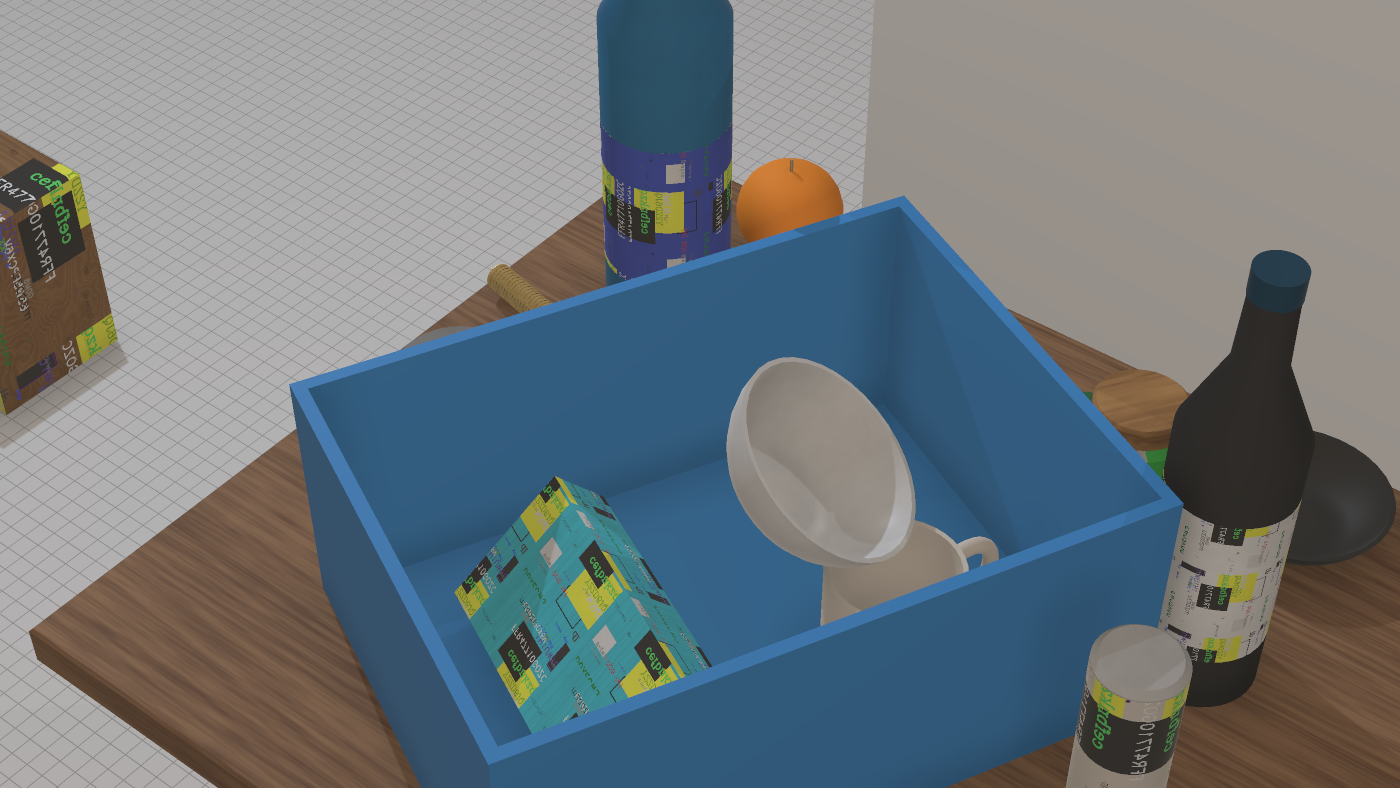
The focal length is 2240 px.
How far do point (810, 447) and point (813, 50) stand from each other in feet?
7.020

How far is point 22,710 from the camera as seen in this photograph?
243.9cm

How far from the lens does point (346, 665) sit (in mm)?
1334

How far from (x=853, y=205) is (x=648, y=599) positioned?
1899 millimetres

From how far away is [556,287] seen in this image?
159.4cm

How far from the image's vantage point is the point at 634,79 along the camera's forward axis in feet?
4.652

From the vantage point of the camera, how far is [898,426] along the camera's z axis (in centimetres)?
148.4

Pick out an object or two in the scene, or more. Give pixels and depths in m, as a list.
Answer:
- box [574,611]: 1.263 m

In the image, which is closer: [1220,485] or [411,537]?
[1220,485]

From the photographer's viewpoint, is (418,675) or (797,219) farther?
(797,219)

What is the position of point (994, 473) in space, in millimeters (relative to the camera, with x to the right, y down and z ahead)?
(181, 49, 1377)

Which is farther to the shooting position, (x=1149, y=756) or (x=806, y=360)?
(x=806, y=360)

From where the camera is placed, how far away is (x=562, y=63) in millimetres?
3356

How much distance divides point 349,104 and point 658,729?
2300 mm

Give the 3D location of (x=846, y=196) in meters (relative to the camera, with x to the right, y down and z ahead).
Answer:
(0.204, -0.275, 3.116)

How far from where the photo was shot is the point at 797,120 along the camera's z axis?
3.249 meters

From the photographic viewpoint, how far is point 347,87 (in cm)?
331.0

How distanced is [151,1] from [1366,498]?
8.264 feet
